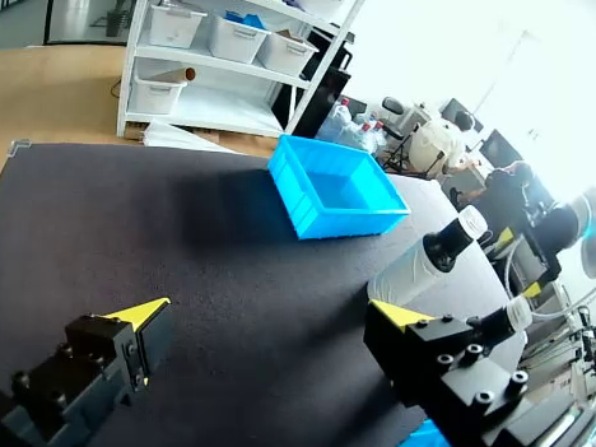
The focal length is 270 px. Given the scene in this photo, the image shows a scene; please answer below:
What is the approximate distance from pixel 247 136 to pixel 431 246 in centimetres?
159.6

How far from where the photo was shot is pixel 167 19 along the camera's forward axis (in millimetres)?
867

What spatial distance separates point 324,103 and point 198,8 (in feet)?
3.399

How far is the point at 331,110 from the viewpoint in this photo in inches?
71.35

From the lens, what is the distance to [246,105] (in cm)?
171.0

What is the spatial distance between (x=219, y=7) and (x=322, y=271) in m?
1.591

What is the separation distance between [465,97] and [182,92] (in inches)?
111.28

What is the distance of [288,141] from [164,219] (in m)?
0.241

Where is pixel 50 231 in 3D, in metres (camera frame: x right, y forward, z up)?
(-0.285, 0.213, -0.016)

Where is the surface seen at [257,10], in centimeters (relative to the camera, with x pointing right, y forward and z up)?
(-20.5, 123.6, 128.2)

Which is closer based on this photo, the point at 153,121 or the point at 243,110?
the point at 153,121

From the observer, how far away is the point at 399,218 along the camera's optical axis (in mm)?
483

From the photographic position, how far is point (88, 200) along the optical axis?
26.5 cm

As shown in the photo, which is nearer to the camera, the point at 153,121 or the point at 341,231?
the point at 341,231

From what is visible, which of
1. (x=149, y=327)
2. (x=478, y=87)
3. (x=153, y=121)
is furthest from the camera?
(x=478, y=87)

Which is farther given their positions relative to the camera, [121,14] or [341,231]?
[121,14]

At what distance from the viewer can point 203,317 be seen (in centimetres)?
26.4

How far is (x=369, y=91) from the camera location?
204.2 cm

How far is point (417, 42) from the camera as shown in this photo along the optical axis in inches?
68.54

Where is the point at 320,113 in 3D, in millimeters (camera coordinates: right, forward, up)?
(168, 1761, 759)

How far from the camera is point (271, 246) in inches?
14.71

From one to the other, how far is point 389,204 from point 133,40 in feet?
4.129

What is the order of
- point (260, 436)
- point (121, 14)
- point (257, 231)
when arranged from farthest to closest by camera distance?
point (121, 14) > point (257, 231) > point (260, 436)
